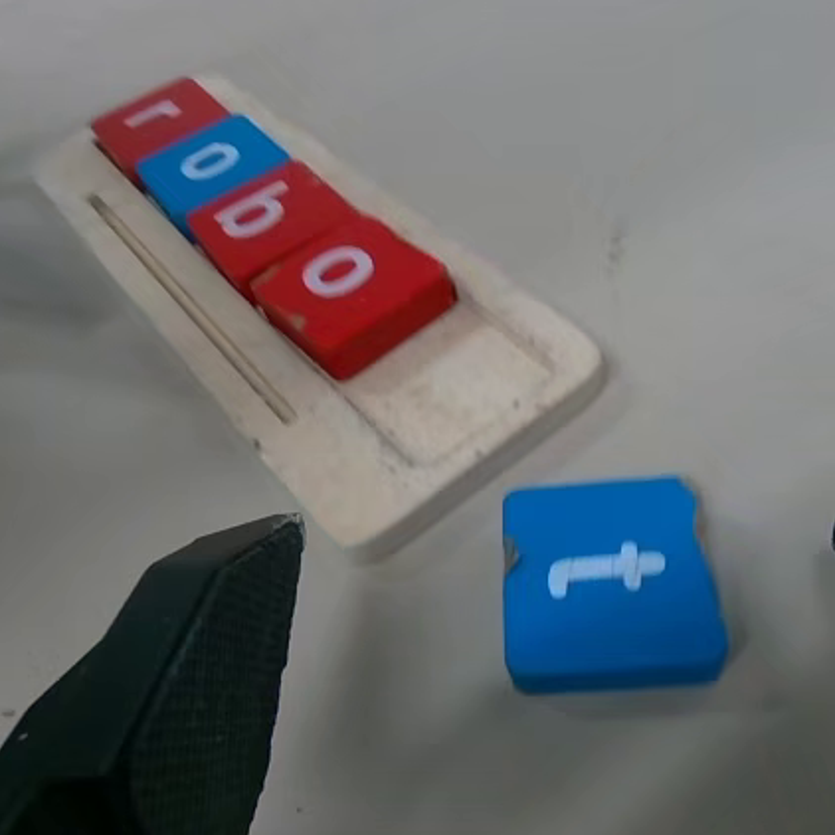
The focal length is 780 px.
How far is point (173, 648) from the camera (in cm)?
6.5
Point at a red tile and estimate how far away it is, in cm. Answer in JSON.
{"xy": [149, 123], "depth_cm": 20.5}
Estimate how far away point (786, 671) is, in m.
0.103
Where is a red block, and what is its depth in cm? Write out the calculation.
Location: (359, 289)
Edges: (289, 337), (416, 250)
Size in the image = √((416 − 289)² + (337 − 250)²) = 154 px
Real size ≈ 3.1 cm
Depth = focal length × real size / size in the image = 780 × 3.1 / 154 = 15.7 cm
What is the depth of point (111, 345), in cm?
17.0
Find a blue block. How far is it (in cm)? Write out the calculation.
Location: (610, 596)
Edges: (505, 592), (712, 578)
Size in the image = √((712 − 505)² + (592 − 578)²) = 207 px
Real size ≈ 2.9 cm
Depth = focal length × real size / size in the image = 780 × 2.9 / 207 = 10.9 cm
